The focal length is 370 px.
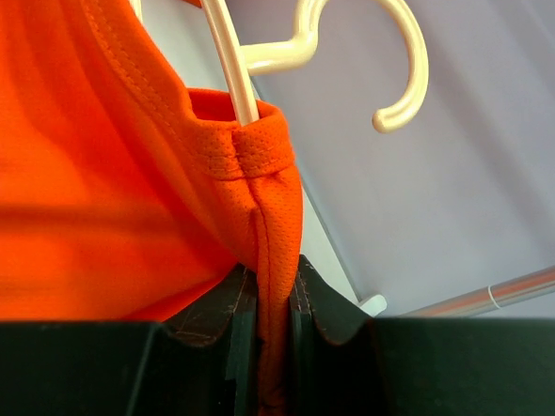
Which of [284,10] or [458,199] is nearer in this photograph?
[458,199]

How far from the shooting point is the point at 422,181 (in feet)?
1.86

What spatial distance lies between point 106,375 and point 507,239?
592 mm

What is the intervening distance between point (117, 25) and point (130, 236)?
0.08 metres

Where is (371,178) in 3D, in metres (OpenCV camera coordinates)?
(0.155, -0.048, 0.616)

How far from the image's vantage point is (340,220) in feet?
2.19

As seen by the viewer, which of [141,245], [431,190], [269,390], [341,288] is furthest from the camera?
[341,288]

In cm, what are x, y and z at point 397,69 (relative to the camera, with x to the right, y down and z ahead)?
(18.0, -20.9, 55.6)

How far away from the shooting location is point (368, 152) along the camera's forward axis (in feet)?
2.00

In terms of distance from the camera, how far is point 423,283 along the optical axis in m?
0.60

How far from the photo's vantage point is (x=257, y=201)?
9.8 cm

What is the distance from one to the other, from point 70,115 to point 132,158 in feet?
0.11

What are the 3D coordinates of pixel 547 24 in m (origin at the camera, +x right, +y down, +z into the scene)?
(0.325, -0.220, 0.446)

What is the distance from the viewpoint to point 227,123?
98mm

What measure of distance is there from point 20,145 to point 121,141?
0.04 metres

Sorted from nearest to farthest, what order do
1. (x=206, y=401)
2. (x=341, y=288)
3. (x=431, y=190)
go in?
(x=206, y=401), (x=431, y=190), (x=341, y=288)

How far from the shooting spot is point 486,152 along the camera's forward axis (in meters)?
0.51

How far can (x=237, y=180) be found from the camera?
3.90 inches

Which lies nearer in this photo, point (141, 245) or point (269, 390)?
point (269, 390)

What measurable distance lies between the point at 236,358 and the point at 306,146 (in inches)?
24.46

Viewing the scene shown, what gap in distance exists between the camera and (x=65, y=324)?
0.110ft

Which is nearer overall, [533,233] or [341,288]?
[533,233]

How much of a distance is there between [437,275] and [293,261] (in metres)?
0.56
